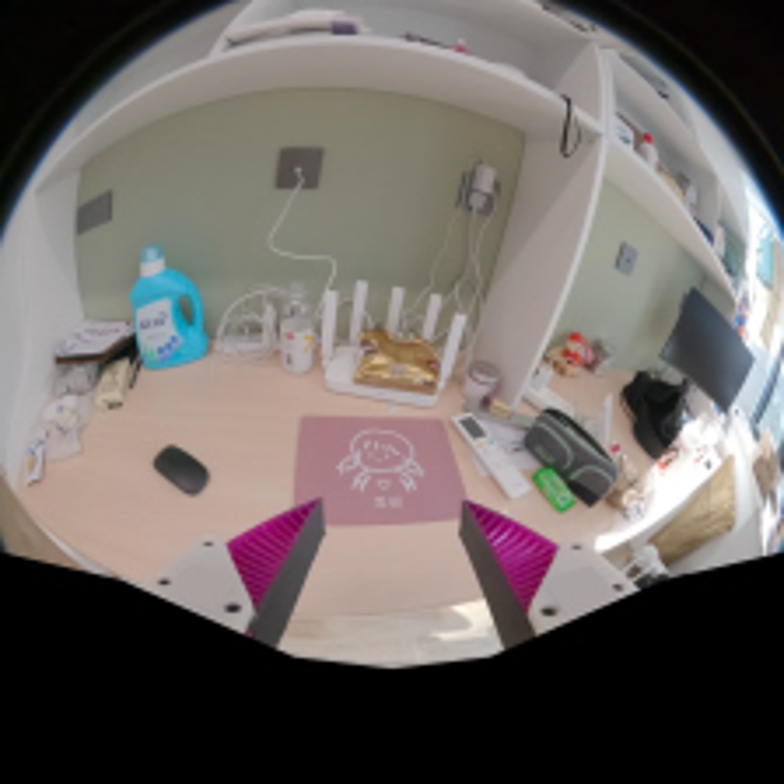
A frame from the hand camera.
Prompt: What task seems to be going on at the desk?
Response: The gripper seems to be getting ready to handle something on the desk, perhaps the mouse or the mat.

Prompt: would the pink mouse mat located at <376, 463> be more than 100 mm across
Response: yes

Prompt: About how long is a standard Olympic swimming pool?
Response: 50 metres

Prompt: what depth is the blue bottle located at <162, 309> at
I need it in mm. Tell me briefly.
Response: About 477 mm from the camera.

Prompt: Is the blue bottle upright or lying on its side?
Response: Standing upright

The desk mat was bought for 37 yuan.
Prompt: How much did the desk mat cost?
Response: The desk mat cost 37 yuan.

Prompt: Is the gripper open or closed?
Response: The gripper is open, with a wide gap between its jaws.

